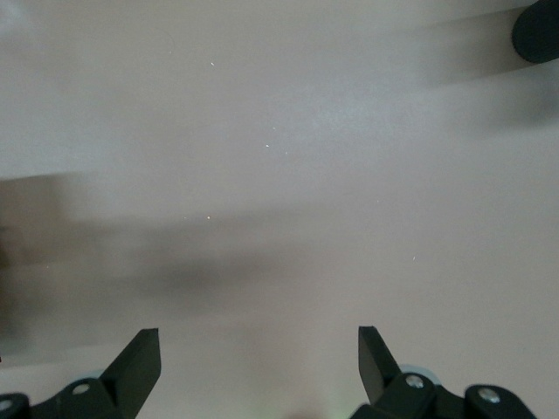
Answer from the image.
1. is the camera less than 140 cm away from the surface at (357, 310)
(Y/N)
Y
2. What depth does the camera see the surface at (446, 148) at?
Close to 59.3 cm.
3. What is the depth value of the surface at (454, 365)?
Close to 66.0 cm.
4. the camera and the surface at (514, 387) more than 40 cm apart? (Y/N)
Y
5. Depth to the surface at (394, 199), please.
Close to 61.2 cm.
